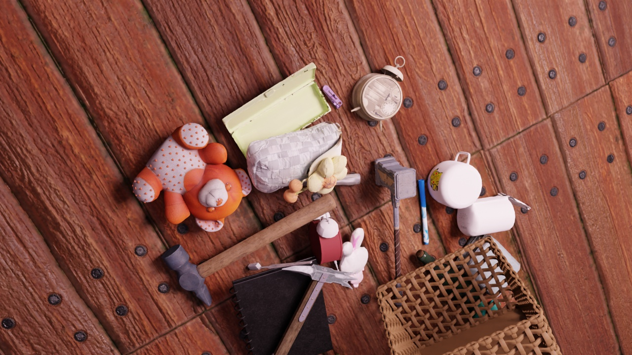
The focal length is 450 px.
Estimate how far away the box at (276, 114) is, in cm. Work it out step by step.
Edge pixels: (233, 140), (319, 87)
Actual span across the view ≈ 18.0 cm
Span in pixels = √((319 - 233)² + (140 - 87)²) = 101 px
Distance = focal length · actual span / span in pixels = 450 · 18.0 / 101 = 80.2 cm
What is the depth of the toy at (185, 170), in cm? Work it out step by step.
Edge pixels: (155, 151), (232, 213)
Actual span across the view ≈ 17.1 cm
Span in pixels = √((232 - 155)² + (213 - 151)²) = 99 px
Distance = focal length · actual span / span in pixels = 450 · 17.1 / 99 = 77.7 cm
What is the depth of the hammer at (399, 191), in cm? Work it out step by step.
Edge pixels: (379, 158), (399, 276)
Actual span across the view ≈ 24.3 cm
Span in pixels = √((399 - 379)² + (276 - 158)²) = 120 px
Distance = focal length · actual span / span in pixels = 450 · 24.3 / 120 = 91.1 cm
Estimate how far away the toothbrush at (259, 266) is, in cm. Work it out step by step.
Edge pixels: (246, 266), (311, 264)
Actual span across the view ≈ 11.5 cm
Span in pixels = √((311 - 246)² + (266 - 264)²) = 65 px
Distance = focal length · actual span / span in pixels = 450 · 11.5 / 65 = 79.6 cm
